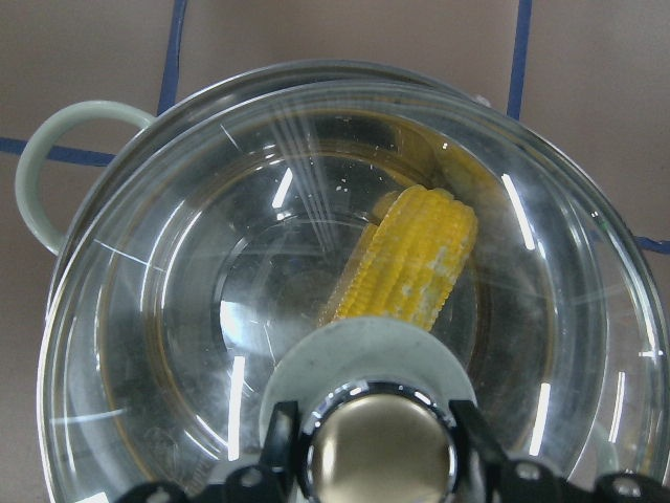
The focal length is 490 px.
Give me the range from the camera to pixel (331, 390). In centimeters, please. It's roughly 14.6cm from the lens.
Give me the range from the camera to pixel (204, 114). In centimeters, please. It's roughly 19.4cm from the lens.
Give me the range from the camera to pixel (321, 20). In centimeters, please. It's roughly 34.1cm from the lens.
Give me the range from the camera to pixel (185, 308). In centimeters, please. It's roughly 23.3cm from the lens.
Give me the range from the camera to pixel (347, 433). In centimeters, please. It's roughly 13.4cm from the lens.
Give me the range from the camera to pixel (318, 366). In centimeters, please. It's roughly 15.7cm from the lens.
